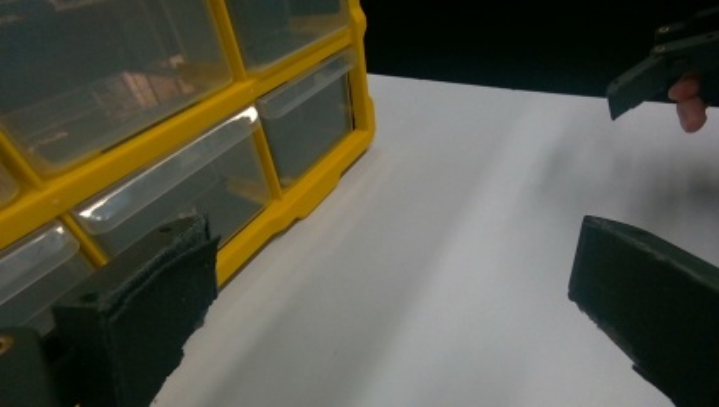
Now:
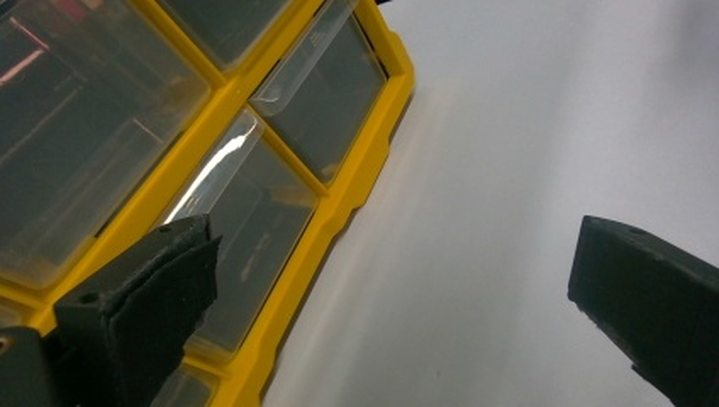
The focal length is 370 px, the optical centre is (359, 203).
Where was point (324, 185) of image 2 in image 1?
[281, 190]
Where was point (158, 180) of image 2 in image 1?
[169, 130]
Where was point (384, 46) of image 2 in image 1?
[360, 104]
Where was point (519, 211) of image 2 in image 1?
[425, 256]
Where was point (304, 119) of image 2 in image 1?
[285, 132]
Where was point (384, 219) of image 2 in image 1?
[319, 234]
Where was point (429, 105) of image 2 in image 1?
[378, 162]
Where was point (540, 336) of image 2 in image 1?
[417, 343]
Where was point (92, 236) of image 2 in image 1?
[98, 151]
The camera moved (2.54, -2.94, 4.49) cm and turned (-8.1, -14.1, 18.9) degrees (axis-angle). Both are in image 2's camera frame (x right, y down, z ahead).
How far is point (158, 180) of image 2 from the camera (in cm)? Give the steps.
Match in image 1: (169, 130)
Lens distortion: small
With the camera's turn undone = (169, 130) rotated by (8.1, 14.1, -18.9) degrees = (248, 132)
Disparity in x = 248 - 158 = 90 px
Pixels from centre = 248 - 359 = -111 px
Depth = (focal length * move right - pixels from centre * move ahead) / disparity = (370 * 2.54 - (-111) * 4.49) / 90 = (939.8 - (-498.39)) / 90 = 1438.19 / 90 = 16.0 cm
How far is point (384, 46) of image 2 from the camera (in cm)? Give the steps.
Match in image 1: (360, 104)
Lens distortion: small
With the camera's turn undone = (360, 104) rotated by (8.1, 14.1, -18.9) degrees = (410, 33)
Disparity in x = 410 - 384 = 26 px
Pixels from centre = 410 - 359 = 51 px
Depth = (focal length * move right - pixels from centre * move ahead) / disparity = (370 * 2.54 - 51 * 4.49) / 26 = (939.8 - 228.99) / 26 = 710.81 / 26 = 27.3 cm
